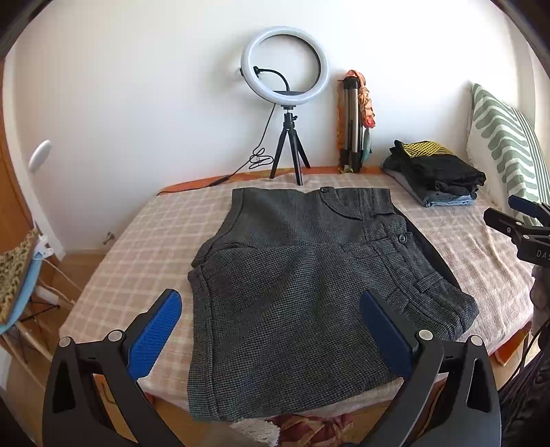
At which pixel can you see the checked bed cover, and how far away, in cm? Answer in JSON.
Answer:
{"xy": [144, 248], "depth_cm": 41.8}

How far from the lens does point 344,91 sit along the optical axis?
0.502 m

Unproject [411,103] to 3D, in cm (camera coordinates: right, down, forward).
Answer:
(47.2, -41.8, 50.4)

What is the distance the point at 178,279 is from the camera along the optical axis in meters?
0.332

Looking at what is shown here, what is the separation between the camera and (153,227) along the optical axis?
48.3 cm

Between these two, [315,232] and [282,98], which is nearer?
[315,232]

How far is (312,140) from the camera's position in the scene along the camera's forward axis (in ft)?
2.040

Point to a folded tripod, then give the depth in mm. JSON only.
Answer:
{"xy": [351, 127], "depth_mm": 539}

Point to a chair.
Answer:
[17,275]

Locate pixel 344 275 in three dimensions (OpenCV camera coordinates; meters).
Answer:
(0.099, 0.064, 0.268)

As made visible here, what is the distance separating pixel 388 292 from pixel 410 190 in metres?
0.355

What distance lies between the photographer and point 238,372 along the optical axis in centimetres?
18.0

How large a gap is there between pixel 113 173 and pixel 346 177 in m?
0.892

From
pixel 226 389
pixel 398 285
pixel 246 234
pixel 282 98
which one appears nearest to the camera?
pixel 226 389

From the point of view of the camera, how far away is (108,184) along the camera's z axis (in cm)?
71.8

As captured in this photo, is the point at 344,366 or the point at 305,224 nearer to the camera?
the point at 344,366

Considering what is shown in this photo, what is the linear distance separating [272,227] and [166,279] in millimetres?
211

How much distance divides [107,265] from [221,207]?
0.325 metres

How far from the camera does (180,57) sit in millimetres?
449

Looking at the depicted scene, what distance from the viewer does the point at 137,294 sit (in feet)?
1.009
